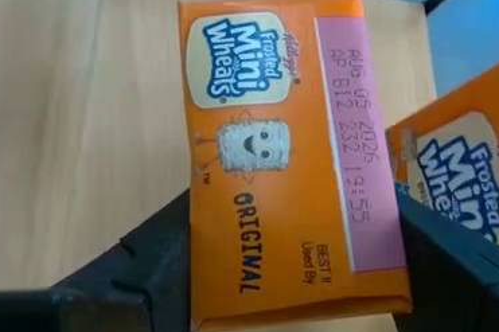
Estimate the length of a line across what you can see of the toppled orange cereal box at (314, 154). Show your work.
Physical size ≈ 3.9 cm
Edges: (192, 167), (386, 147)
Size in the image = √((386 − 192)² + (167 − 147)²) = 195 px
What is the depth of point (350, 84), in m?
0.090
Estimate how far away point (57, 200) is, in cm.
32.3
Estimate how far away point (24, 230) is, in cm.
31.1
